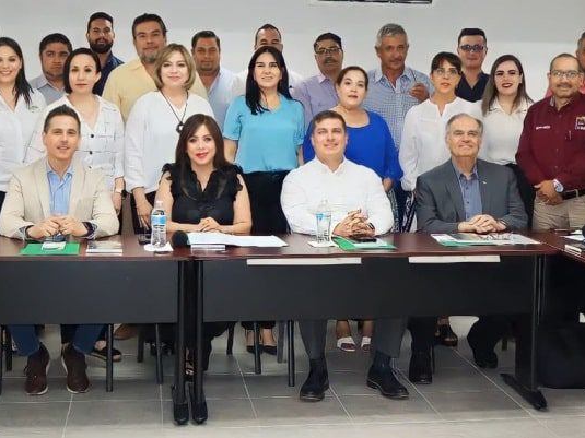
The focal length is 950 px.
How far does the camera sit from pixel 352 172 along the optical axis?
436 cm

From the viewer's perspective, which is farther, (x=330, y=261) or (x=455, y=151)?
(x=455, y=151)

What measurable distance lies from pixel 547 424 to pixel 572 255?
0.66 metres

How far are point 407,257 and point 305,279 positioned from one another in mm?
401

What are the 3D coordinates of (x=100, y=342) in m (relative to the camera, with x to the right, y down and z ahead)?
(-0.94, 0.60, 4.65)

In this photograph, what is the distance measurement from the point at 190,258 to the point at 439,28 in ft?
15.4

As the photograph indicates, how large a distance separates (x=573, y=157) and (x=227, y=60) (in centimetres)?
334

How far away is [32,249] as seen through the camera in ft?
11.6

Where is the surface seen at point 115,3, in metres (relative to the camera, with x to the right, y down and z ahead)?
(-1.35, -1.64, 7.25)

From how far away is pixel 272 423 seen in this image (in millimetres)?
3640

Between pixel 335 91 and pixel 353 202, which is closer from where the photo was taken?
pixel 353 202

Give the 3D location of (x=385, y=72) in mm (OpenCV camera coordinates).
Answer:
(534, -843, 5498)

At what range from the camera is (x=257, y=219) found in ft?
15.5

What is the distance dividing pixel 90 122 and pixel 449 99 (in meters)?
1.89

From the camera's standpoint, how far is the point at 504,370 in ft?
14.6

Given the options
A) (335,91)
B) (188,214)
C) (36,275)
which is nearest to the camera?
(36,275)

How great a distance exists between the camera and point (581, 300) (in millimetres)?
3854

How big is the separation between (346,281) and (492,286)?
1.97ft

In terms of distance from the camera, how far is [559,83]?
15.7 ft

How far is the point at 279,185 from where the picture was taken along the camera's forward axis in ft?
15.4

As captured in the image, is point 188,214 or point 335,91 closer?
point 188,214

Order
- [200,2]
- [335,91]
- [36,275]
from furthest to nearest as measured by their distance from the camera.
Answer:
[200,2]
[335,91]
[36,275]

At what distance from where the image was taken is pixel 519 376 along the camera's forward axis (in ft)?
13.2
